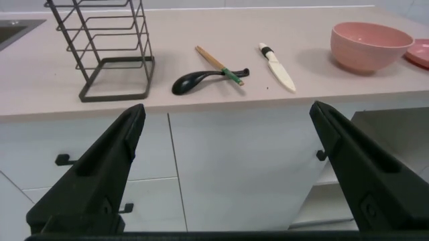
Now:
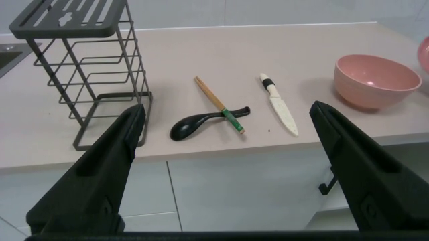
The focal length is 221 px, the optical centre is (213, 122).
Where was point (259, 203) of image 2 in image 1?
[258, 169]
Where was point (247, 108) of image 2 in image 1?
[247, 69]
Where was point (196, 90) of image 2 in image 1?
[197, 57]
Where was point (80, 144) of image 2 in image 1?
[85, 96]
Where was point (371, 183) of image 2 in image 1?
on the gripper
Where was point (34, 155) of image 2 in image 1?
[41, 106]
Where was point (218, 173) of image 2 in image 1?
[218, 131]
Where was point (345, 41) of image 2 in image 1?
[343, 21]
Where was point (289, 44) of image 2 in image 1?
[288, 22]
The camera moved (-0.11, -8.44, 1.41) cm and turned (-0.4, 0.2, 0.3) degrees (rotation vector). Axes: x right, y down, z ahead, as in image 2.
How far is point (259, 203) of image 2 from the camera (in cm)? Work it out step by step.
Match in image 1: (258, 169)
Lens distortion: small
With the camera's turn undone = (258, 169) rotated by (0.4, -0.2, -0.3) degrees = (257, 167)
Parallax in y = 167 − 203 = -36 px
Pixels from centre = 167 − 122 = 45 px
Depth = (focal length × move down − pixels from centre × move ahead) ÷ parallax = (221 × (-8.44) − 45 × 1.41) ÷ (-36) = (-1865.24 − 63.45) ÷ (-36) = -1928.69 ÷ (-36) = 53.6 cm
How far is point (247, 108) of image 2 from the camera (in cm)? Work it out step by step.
Match in image 1: (247, 69)
Lens distortion: small
With the camera's turn undone = (247, 69) rotated by (0.4, -0.2, -0.3) degrees = (246, 67)
Parallax in y = 67 − 108 = -41 px
Pixels from centre = 67 − 122 = -55 px
Depth = (focal length × move down − pixels from centre × move ahead) ÷ parallax = (221 × (-8.44) − (-55) × 1.41) ÷ (-41) = (-1865.24 − (-77.55)) ÷ (-41) = -1787.69 ÷ (-41) = 43.6 cm
